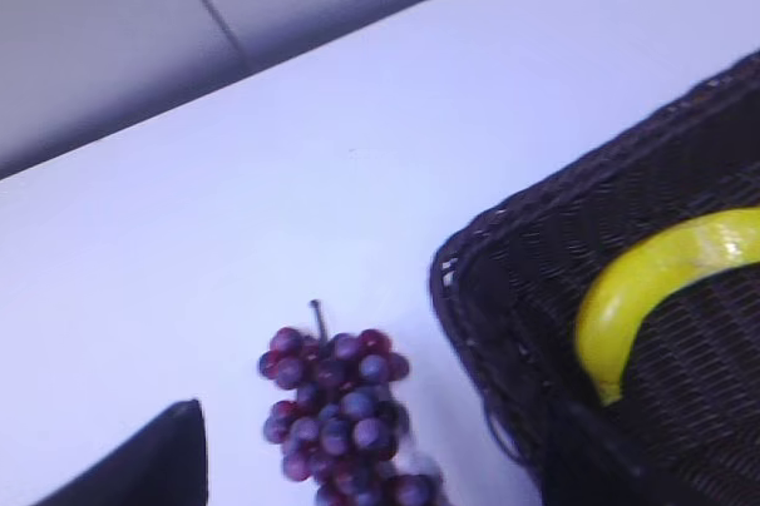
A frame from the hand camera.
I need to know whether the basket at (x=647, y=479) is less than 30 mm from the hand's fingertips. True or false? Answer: false
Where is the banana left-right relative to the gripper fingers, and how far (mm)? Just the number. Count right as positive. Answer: 196
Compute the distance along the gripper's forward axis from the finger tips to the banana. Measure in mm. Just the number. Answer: 238
